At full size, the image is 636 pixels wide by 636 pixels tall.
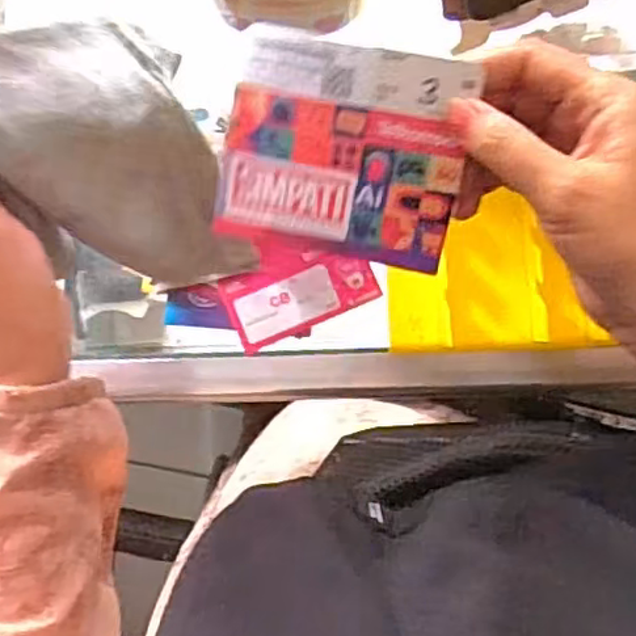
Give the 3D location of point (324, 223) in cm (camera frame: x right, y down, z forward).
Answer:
(0.3, -4.1, 33.8)

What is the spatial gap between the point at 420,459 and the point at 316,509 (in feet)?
0.304

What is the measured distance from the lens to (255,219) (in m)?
0.340

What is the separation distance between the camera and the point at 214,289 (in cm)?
47.3

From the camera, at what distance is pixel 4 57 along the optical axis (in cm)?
33.4

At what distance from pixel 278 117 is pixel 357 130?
3.3 cm

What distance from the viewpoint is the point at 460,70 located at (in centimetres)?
31.0

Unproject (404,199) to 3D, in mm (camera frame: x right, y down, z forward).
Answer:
(37, -50, 332)

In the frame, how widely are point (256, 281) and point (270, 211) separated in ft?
0.470

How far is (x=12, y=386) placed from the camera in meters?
0.335

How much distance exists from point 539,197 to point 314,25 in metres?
0.222

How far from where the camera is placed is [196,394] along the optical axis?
58.7 cm

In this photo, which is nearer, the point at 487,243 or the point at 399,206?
the point at 399,206

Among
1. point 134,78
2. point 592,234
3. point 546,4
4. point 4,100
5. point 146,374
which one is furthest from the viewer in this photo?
point 146,374

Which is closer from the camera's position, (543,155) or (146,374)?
(543,155)

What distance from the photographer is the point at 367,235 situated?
33.9cm

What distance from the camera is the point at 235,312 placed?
1.542 ft

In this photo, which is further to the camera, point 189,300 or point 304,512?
point 189,300

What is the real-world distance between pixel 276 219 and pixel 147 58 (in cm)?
14.0

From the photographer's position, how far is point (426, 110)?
0.315 meters

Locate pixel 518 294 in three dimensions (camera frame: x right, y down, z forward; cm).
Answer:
(11.3, -1.3, 44.3)

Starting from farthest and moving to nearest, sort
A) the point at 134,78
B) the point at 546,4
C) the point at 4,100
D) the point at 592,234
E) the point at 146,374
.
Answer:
the point at 146,374, the point at 546,4, the point at 134,78, the point at 4,100, the point at 592,234

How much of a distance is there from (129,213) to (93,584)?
0.615ft
